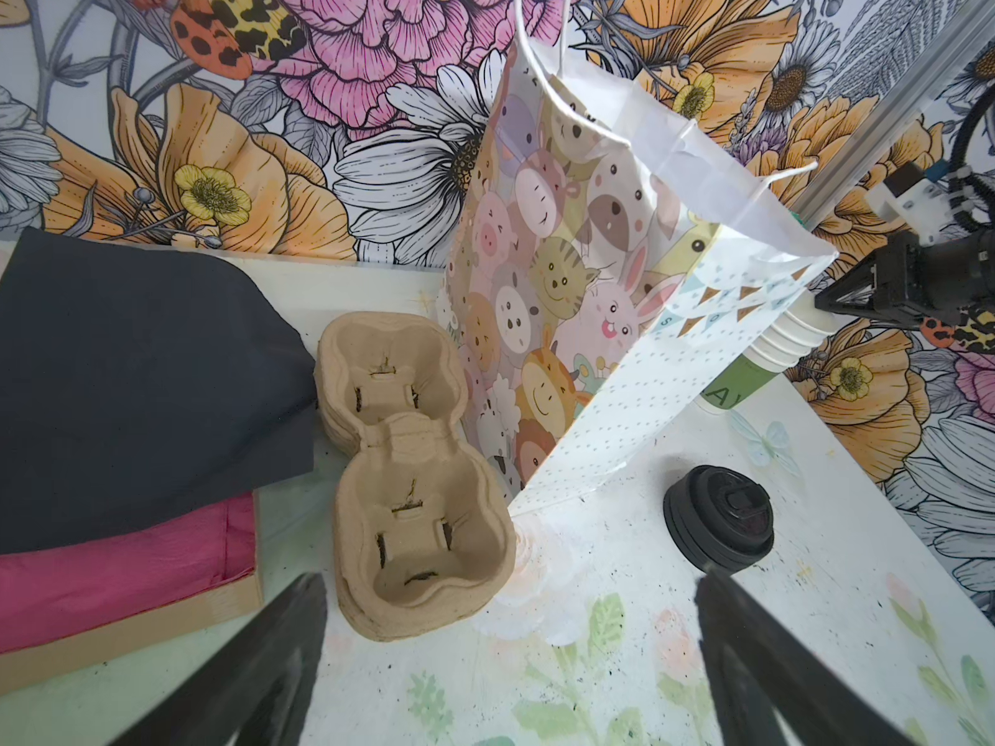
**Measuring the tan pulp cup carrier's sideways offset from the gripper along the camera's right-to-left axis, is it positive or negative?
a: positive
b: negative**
a

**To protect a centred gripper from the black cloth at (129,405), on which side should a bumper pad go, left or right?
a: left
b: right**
a

